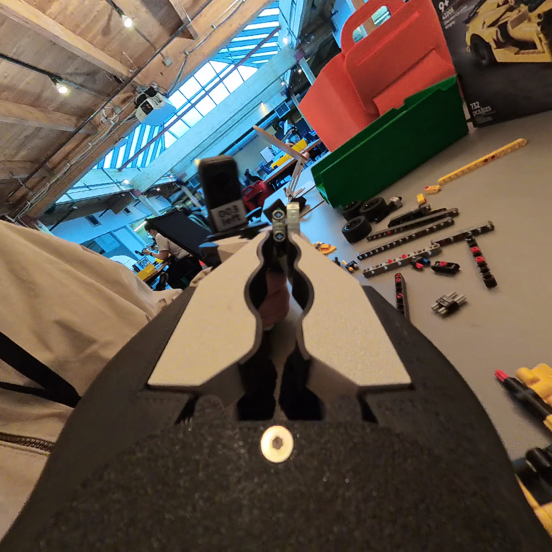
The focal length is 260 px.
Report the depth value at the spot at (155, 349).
7.4 centimeters.
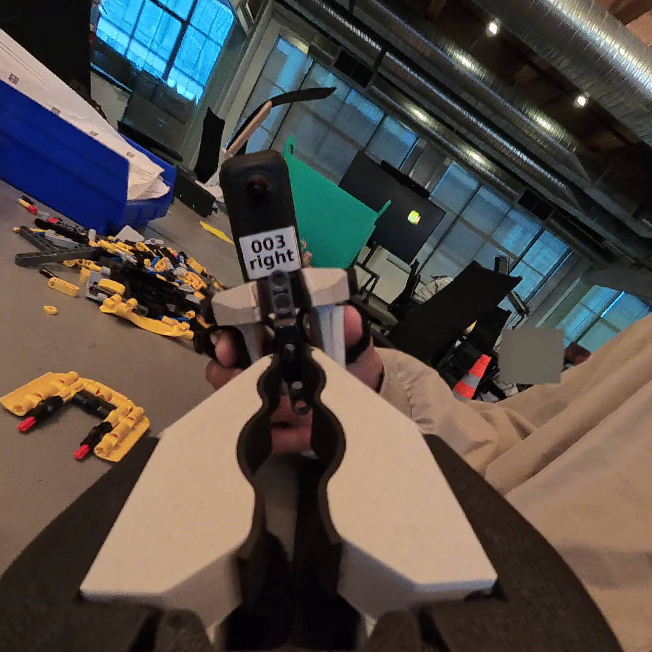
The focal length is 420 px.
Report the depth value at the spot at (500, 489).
32.7 centimeters.
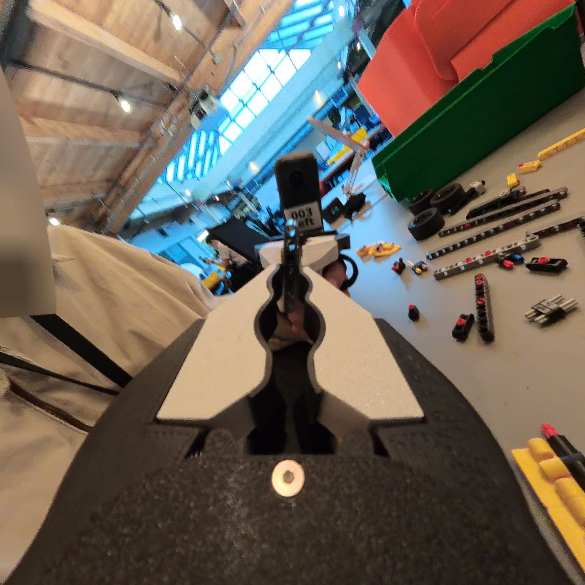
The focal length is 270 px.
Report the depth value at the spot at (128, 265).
38.2 centimeters.
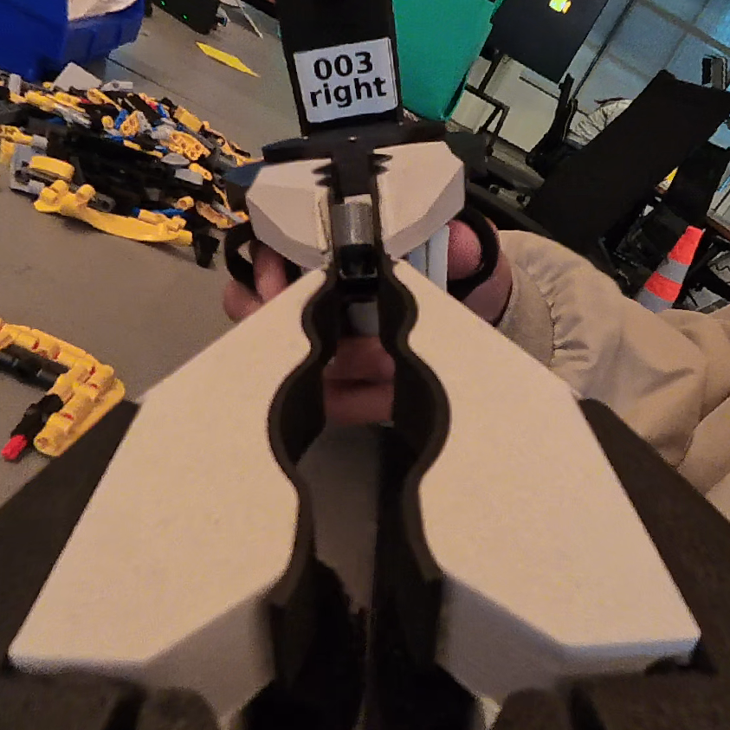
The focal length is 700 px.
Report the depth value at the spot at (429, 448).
9.2 centimeters.
